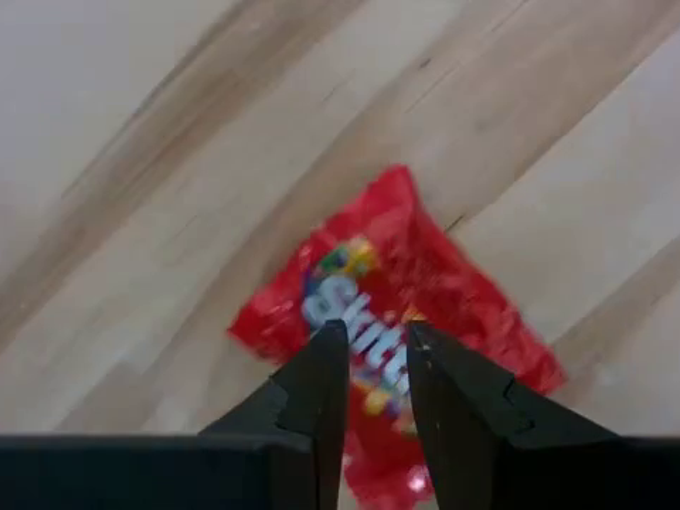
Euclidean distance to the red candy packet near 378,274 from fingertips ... 2 cm
